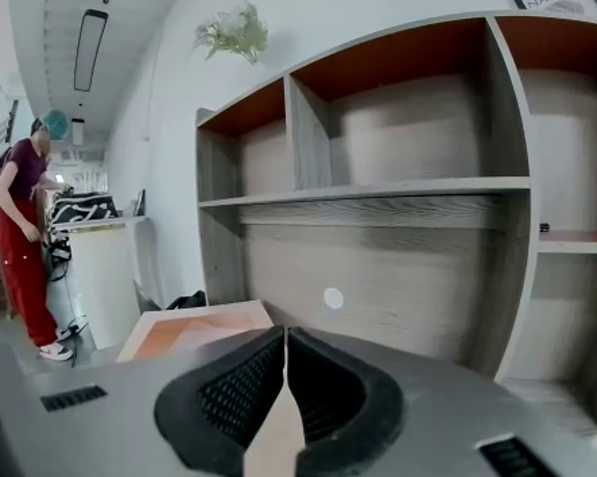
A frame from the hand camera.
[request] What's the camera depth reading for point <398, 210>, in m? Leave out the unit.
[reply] 0.34
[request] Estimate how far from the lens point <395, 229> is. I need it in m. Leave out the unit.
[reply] 0.35
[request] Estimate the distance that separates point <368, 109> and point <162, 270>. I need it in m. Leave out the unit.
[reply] 1.35
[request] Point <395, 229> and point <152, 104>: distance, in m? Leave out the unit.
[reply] 1.65
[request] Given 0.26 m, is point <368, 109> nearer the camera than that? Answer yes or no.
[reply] No.
